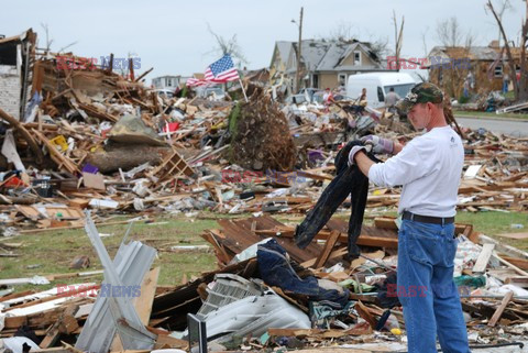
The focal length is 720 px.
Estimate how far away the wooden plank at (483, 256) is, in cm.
780.9
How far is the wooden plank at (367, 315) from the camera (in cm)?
632.0
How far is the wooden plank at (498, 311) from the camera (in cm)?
641.0
